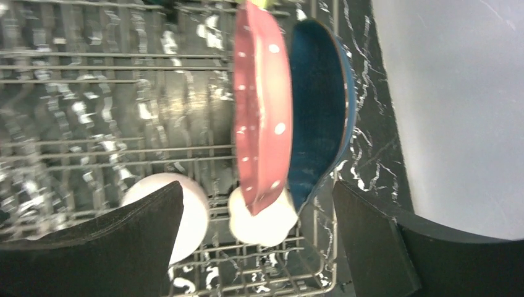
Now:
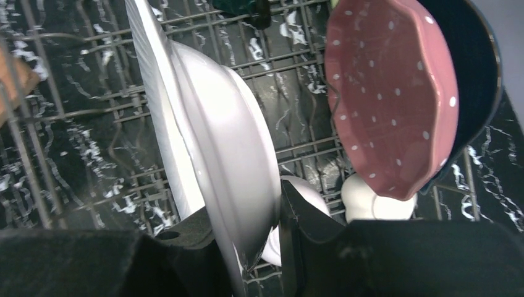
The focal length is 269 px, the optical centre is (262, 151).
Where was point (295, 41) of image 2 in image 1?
[210, 44]
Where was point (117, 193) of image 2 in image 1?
out of view
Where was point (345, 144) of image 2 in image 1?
[239, 154]
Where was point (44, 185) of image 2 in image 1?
out of view
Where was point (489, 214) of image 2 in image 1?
hidden
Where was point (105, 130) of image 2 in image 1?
out of view
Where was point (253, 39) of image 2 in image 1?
[168, 32]
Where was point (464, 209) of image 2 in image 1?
hidden
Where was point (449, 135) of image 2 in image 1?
[278, 162]
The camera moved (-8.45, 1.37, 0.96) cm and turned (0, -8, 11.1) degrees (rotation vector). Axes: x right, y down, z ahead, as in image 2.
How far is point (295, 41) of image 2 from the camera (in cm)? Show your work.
Same point in image 1: (210, 44)
Lens distortion: small
Without the rotation = (210, 44) rotated by (0, 8, -11.1) degrees = (229, 55)
Shift in x = 229 − 295 = -66 px
Pixels from centre = 229 − 262 = -33 px
Depth = (focal length × move right − pixels from centre × move ahead) ÷ shift = (269 × (-8.45) − (-33) × 0.96) ÷ (-66) = (-2273.05 − (-31.68)) ÷ (-66) = -2241.37 ÷ (-66) = 34.0 cm
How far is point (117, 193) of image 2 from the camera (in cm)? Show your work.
Same point in image 1: out of view, so can't triangulate
Depth ≈ 33.7 cm
